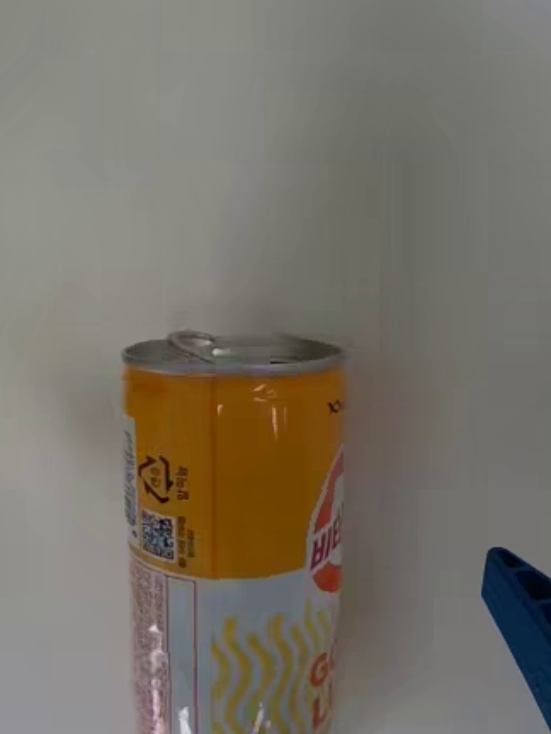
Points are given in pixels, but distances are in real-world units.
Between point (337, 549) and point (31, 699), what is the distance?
152 mm

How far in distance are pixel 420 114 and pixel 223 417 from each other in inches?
3.40

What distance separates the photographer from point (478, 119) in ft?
0.507

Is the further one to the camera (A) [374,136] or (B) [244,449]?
(A) [374,136]

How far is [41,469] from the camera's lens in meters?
0.218

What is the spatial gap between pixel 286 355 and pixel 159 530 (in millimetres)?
60

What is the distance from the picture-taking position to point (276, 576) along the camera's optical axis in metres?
0.140

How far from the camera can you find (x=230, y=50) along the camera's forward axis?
0.568ft

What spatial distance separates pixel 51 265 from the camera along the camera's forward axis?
204mm

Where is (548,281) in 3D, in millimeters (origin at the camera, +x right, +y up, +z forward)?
(62, 19, 154)

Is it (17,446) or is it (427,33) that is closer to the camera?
(427,33)

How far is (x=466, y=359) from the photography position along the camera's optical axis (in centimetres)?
16.3

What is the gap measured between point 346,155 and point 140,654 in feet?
0.427

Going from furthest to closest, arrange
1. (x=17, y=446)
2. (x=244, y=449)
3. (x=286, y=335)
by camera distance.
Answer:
(x=17, y=446) → (x=286, y=335) → (x=244, y=449)

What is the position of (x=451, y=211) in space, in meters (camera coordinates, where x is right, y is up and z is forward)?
(0.041, 0.036, 0.159)

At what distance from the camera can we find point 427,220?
0.162 meters

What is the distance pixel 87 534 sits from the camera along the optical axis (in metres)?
0.215

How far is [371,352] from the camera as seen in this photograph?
0.562ft

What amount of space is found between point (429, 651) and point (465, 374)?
0.075 meters

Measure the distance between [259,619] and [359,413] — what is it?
0.195 feet

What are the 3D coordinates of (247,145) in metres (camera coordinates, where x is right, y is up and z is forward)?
(-0.007, 0.058, 0.175)

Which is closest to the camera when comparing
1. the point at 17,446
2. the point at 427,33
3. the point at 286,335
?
the point at 427,33

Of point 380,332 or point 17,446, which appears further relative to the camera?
point 17,446
